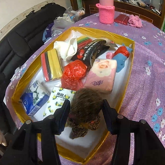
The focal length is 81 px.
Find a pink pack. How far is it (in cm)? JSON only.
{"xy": [101, 75], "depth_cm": 15.4}
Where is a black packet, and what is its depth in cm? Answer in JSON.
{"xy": [91, 50], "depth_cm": 17.5}
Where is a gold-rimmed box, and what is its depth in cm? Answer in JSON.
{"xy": [130, 68], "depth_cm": 14.9}
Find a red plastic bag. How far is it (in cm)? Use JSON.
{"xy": [73, 73], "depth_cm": 15.9}
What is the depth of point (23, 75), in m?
0.17
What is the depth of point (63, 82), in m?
0.16
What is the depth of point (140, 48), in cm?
21.4
